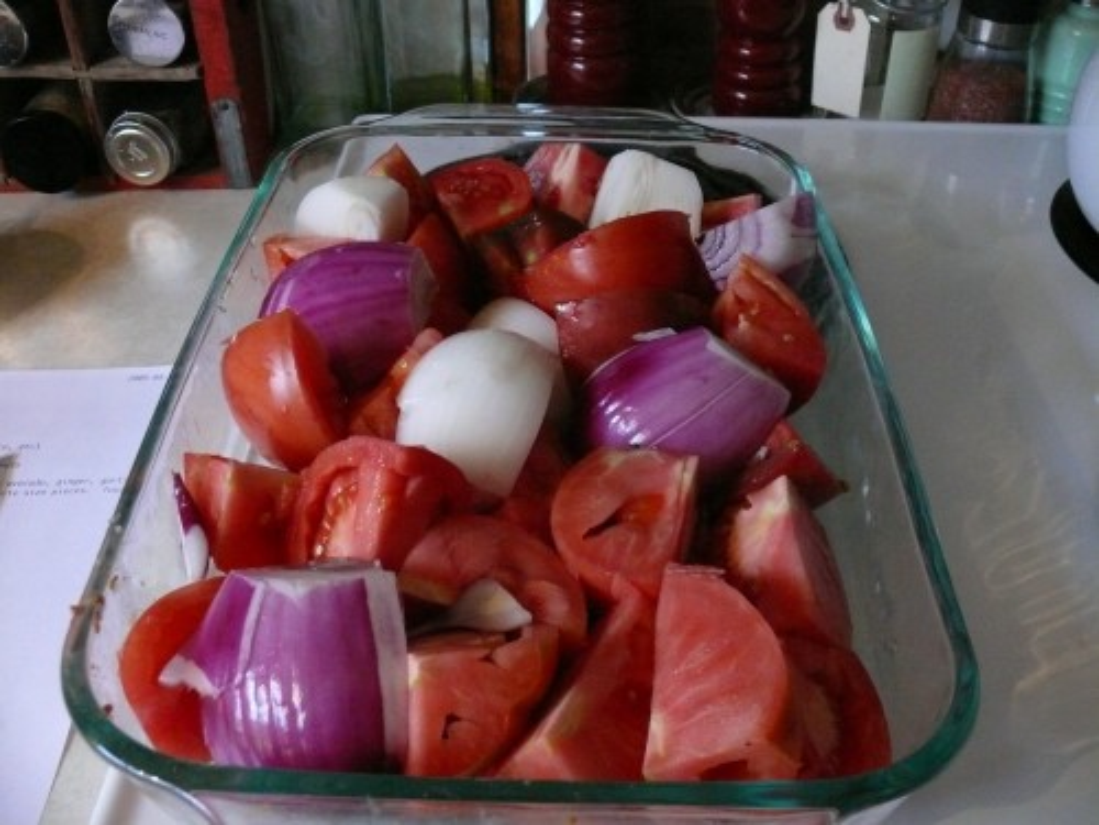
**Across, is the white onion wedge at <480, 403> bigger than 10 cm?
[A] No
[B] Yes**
A

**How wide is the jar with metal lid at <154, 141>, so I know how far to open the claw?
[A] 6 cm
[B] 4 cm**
B

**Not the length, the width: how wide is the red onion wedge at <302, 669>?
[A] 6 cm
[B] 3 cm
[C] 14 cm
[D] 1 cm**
A

